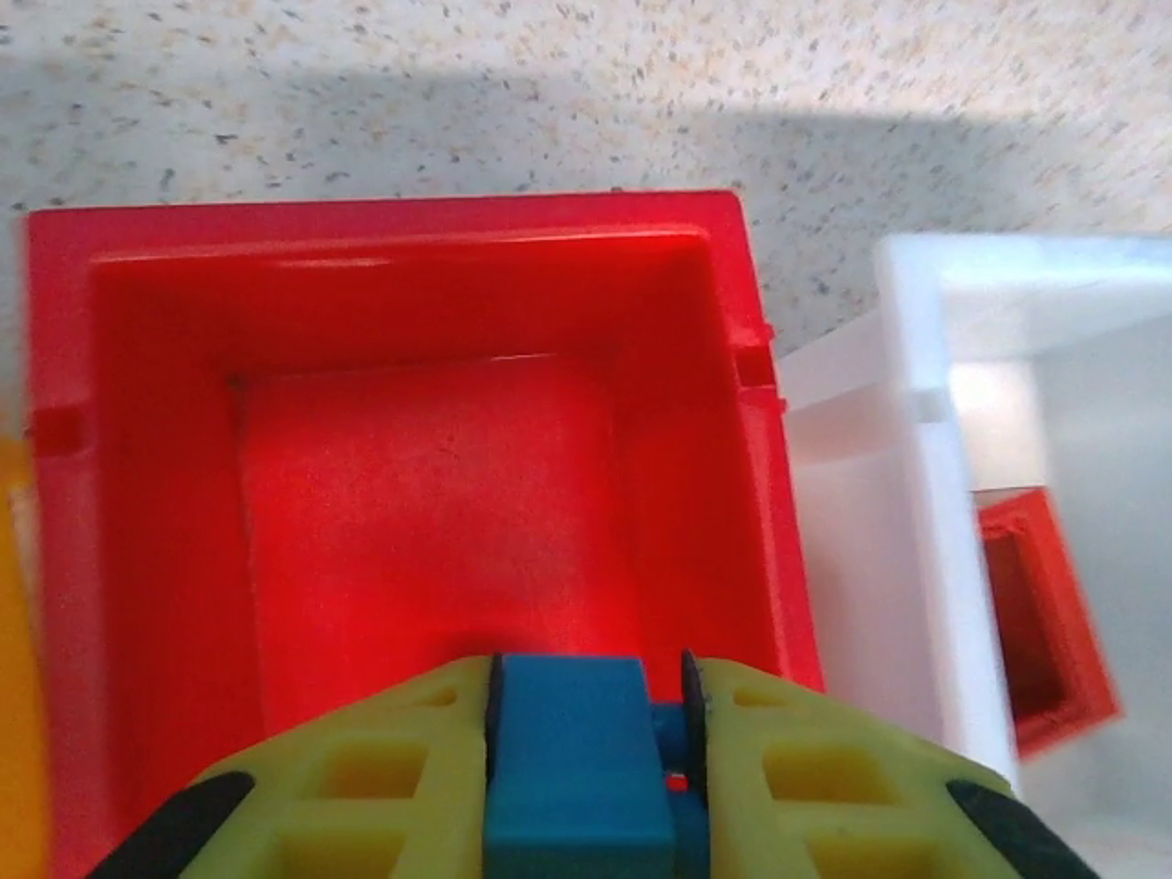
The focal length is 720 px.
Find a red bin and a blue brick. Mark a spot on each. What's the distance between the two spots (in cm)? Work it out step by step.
Red bin: at (138, 550), depth ≈ 11.5 cm
Blue brick: at (568, 770), depth ≈ 6.3 cm
Offset in the image plane ≈ 7.2 cm
Depth offset = 11.5 − 6.3 = 5.2 cm
Distance = √(offset in the image plane² + depth offset²) = √(7.2² + 5.2²) = 8.9 cm
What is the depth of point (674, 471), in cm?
15.8
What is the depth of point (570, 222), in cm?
12.7
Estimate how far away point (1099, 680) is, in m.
0.187
